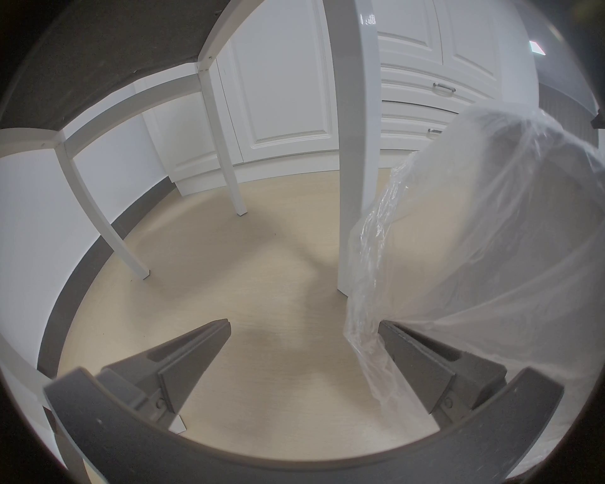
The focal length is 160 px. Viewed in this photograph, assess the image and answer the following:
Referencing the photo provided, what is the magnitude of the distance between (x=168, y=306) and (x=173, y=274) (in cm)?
8.8

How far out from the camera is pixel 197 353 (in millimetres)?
58

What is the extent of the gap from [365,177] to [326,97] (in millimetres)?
538

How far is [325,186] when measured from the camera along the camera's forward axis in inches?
20.84

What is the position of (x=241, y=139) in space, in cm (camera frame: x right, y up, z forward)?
(-23.0, 38.9, 53.0)

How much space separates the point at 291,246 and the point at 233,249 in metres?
0.14

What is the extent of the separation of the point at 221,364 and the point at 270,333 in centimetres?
8.4

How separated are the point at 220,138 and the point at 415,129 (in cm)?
67.5

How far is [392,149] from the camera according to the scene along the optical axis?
1.781 ft

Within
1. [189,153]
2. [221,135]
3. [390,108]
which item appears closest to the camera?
[221,135]

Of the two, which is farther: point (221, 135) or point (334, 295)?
point (221, 135)

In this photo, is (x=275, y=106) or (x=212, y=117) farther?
(x=275, y=106)

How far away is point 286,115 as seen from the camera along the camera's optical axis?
0.48 meters

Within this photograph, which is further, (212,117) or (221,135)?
(221,135)

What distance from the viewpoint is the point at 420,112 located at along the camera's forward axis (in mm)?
419

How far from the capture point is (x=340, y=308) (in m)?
0.22

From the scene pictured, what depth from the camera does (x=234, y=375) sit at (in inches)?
6.58

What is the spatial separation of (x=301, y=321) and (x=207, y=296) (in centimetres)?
17.8

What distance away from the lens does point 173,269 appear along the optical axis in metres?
0.33

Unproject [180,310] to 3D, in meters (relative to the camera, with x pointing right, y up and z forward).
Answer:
(-0.226, -0.125, 0.244)

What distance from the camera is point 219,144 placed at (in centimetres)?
32.4

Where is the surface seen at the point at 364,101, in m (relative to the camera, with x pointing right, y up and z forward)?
(0.039, 0.089, 0.079)

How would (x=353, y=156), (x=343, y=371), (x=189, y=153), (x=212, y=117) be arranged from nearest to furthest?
1. (x=353, y=156)
2. (x=343, y=371)
3. (x=212, y=117)
4. (x=189, y=153)
